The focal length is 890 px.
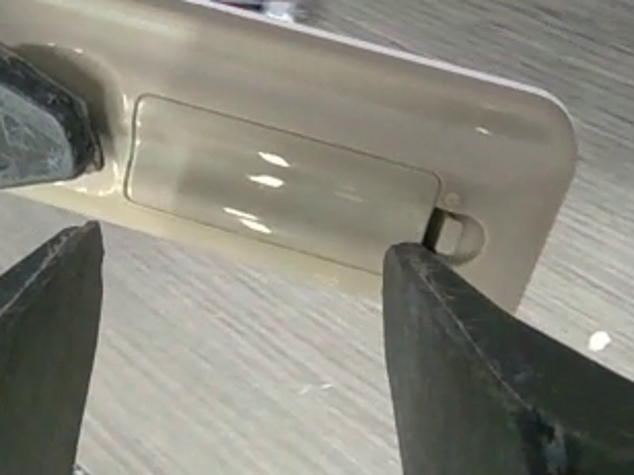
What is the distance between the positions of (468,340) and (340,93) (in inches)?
2.51

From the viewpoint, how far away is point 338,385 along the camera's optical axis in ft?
0.926

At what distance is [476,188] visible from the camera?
0.508ft

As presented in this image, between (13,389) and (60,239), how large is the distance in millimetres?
47

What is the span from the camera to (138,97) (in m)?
0.154

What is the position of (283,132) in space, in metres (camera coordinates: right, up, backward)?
(-0.006, 0.018, -0.154)

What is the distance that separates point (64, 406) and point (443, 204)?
0.072 meters

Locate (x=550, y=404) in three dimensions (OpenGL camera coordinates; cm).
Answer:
(2.0, -1.4, -8.1)

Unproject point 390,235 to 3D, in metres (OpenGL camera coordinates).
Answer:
(0.013, 0.001, -0.159)

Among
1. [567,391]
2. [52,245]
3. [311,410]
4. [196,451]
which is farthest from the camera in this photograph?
[196,451]

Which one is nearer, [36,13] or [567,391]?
[567,391]

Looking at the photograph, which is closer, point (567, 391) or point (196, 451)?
point (567, 391)

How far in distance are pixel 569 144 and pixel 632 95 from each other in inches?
2.20

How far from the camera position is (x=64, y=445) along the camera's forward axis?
0.405 ft

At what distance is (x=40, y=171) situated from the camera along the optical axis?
0.507 feet

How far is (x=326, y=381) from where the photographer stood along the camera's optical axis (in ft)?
0.933

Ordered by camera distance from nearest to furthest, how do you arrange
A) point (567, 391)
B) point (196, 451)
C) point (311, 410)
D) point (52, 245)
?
point (567, 391), point (52, 245), point (311, 410), point (196, 451)

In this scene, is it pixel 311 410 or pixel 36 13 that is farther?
pixel 311 410

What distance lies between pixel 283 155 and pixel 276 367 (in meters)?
0.152

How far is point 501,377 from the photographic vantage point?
8.8 cm

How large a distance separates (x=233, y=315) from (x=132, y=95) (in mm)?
156

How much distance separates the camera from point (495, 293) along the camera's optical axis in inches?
6.52

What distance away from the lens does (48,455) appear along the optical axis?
112mm
